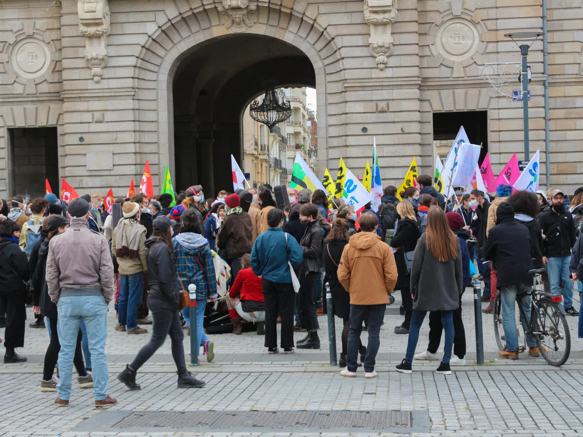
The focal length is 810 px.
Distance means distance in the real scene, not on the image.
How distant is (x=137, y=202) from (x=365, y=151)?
488 inches

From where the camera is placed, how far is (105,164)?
993 inches

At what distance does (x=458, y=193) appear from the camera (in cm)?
1921

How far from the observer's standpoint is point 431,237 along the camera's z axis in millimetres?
9142

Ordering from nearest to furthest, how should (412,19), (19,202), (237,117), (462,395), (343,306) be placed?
(462,395)
(343,306)
(19,202)
(412,19)
(237,117)

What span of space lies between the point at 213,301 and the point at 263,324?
0.90m

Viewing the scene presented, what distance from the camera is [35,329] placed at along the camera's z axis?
43.9 feet

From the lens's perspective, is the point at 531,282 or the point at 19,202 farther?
the point at 19,202

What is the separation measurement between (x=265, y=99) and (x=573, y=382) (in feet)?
86.5

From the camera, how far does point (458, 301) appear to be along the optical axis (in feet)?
30.5

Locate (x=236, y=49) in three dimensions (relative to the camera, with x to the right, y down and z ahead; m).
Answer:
(-2.20, -6.83, 32.72)

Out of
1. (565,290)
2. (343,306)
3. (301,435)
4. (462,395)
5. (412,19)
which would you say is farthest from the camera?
(412,19)

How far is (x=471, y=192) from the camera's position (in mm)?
14932

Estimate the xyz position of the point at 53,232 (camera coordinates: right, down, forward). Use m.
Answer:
(-2.75, 0.16, 9.41)

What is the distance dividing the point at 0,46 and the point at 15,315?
1778cm

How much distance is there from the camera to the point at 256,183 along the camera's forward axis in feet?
197

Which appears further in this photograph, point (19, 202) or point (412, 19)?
point (412, 19)

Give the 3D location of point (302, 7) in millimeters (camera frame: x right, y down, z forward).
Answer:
(327, -6488, 24938)

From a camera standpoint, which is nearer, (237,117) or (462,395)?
(462,395)

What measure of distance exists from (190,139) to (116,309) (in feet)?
74.8

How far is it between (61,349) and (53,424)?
36.8 inches

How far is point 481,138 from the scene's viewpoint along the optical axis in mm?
32663

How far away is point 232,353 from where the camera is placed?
428 inches
